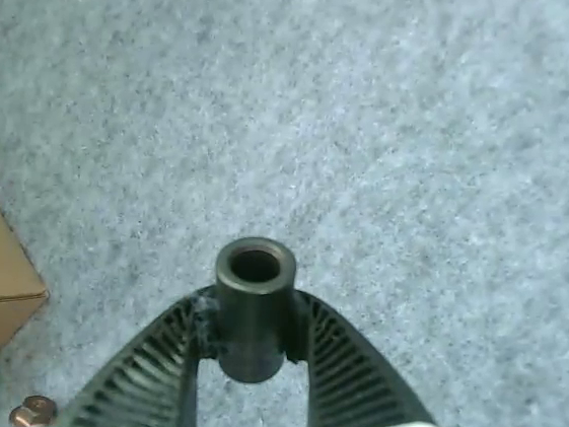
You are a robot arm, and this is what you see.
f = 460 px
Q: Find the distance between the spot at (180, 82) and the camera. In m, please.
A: 0.212
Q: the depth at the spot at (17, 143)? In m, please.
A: 0.246
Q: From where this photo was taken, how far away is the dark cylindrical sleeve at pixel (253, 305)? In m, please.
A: 0.098
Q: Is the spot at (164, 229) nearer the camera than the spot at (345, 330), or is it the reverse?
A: spot at (345, 330)
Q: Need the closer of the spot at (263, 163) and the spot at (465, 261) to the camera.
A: spot at (465, 261)
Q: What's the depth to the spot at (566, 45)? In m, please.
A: 0.156
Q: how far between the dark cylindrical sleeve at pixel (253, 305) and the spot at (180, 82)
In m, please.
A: 0.145
